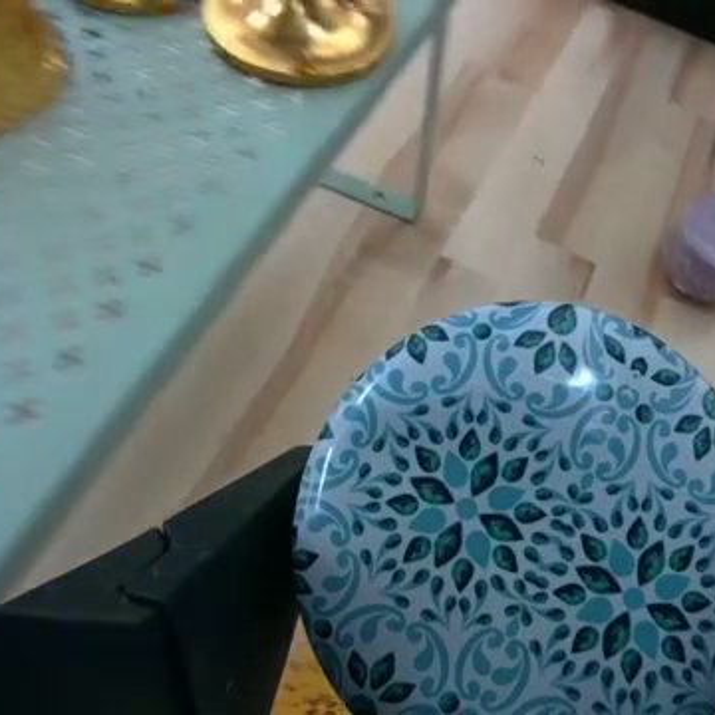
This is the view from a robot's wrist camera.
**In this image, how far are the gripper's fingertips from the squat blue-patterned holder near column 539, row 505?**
approx. 0.031 meters

